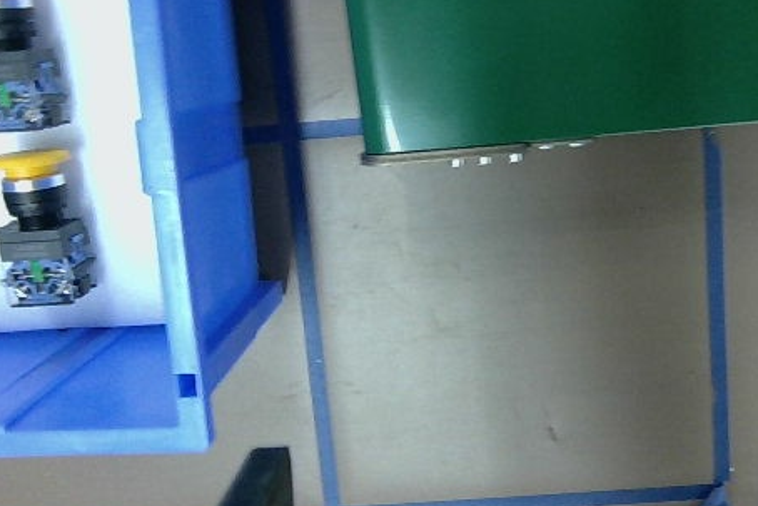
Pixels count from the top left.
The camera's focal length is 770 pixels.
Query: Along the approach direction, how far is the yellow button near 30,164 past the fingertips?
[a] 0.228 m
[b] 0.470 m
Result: a
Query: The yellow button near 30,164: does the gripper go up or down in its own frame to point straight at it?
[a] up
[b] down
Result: a
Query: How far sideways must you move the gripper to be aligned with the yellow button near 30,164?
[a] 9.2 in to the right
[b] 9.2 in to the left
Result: b
